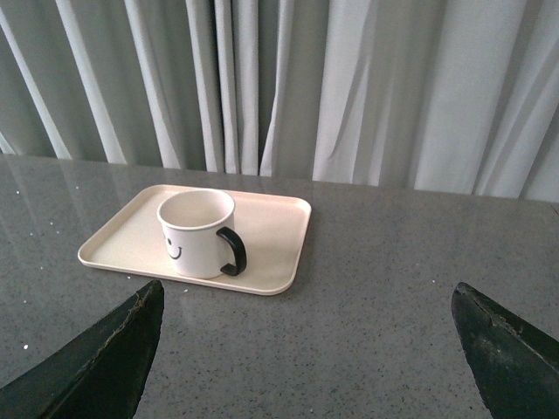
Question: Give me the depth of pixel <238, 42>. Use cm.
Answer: 56.3 centimetres.

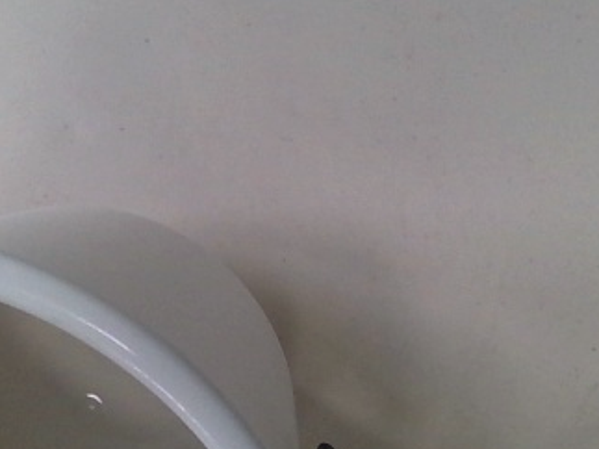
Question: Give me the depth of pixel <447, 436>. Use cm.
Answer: 16.6 centimetres.

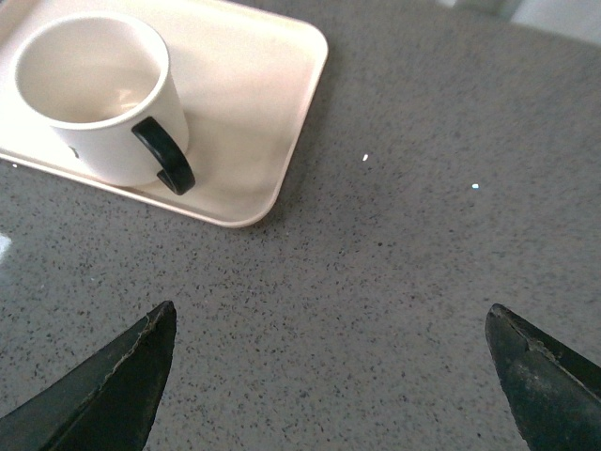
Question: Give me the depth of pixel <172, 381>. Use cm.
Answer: 24.7 centimetres.

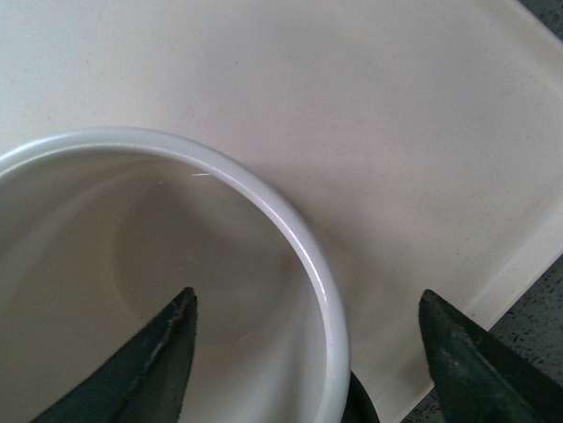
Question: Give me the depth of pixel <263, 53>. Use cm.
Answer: 15.1 centimetres.

